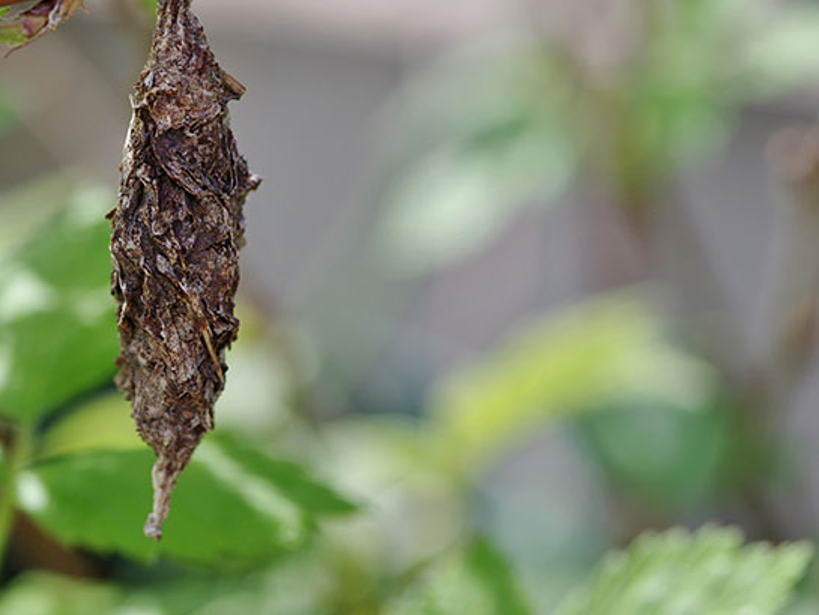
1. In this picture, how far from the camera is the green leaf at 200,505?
149 millimetres
